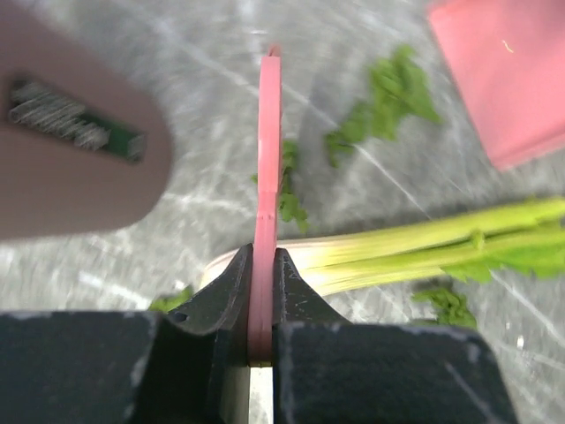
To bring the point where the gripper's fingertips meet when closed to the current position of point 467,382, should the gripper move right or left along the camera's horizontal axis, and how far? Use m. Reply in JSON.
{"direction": "right", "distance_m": 0.024}

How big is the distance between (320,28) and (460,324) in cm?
28.5

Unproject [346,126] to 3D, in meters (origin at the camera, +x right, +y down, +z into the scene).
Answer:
(0.058, -0.078, 0.309)

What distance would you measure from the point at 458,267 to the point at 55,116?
29.2 centimetres

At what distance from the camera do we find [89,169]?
0.24 meters

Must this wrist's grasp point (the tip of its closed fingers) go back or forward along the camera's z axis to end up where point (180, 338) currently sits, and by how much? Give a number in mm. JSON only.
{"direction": "back", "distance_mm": 109}

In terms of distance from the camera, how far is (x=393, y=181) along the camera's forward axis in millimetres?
302

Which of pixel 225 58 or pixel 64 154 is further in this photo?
pixel 225 58

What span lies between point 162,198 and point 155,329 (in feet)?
1.09

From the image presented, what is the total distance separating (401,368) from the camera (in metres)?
0.03

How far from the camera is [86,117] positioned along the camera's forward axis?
22.3 centimetres

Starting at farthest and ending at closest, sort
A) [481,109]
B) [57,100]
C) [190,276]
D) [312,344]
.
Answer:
[190,276] > [481,109] > [57,100] > [312,344]

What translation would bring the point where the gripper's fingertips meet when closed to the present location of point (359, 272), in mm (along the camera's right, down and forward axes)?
(69, 29, 128)

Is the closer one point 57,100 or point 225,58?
point 57,100

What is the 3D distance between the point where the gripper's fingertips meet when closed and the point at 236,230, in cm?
18.5

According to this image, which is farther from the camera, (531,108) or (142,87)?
(142,87)

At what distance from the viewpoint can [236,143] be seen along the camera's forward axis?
0.33 m

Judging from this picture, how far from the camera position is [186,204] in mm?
343

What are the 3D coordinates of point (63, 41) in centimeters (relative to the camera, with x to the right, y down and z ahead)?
(-14.3, -11.3, 22.3)

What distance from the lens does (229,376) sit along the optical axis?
0.202 feet

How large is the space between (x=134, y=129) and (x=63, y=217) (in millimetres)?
87

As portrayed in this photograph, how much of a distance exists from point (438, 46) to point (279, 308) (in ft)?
1.01

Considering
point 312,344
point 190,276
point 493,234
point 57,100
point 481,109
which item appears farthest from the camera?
point 190,276

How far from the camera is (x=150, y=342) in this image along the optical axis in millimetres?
34

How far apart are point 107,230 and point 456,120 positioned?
342 mm

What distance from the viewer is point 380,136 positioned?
0.999 feet

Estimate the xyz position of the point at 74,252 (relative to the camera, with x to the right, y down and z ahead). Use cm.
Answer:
(-22.2, 4.1, 36.8)
